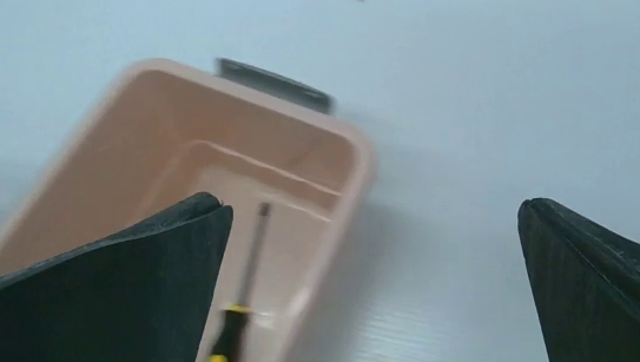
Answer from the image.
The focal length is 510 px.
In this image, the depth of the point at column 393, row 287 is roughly 0.446 metres.
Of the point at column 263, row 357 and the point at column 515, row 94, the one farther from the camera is the point at column 515, row 94.
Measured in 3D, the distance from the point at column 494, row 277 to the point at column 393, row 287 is 0.089 metres.
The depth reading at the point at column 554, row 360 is 0.119 metres.
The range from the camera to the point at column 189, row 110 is 0.441 metres.
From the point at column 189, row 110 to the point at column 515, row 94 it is 0.319 metres.
